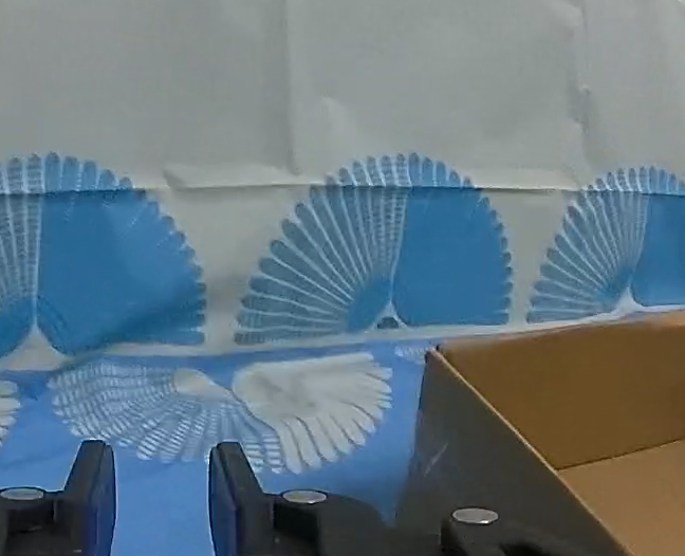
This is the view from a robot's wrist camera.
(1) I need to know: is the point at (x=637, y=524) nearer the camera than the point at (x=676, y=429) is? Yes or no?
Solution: yes
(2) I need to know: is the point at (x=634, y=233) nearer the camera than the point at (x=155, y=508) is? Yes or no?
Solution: no
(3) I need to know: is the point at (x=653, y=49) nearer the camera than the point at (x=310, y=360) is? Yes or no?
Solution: no
